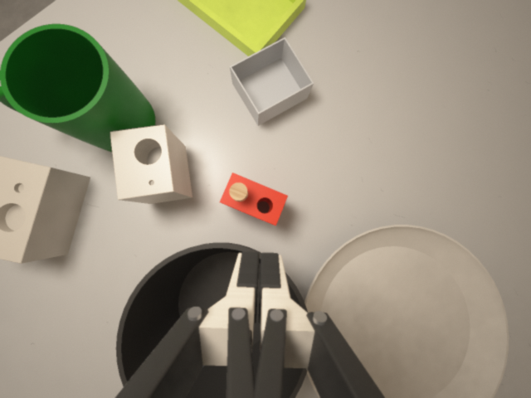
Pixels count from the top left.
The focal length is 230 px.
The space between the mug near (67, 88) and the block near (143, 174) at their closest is 0.5 centimeters.
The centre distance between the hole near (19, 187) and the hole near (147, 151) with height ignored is 13.1 centimeters.
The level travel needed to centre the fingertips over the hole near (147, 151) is 13.8 centimeters.
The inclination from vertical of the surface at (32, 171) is 90 deg.
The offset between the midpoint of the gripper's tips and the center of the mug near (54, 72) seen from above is 22.4 centimeters.
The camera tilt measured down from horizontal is 85 deg.
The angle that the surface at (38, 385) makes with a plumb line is 90 deg.
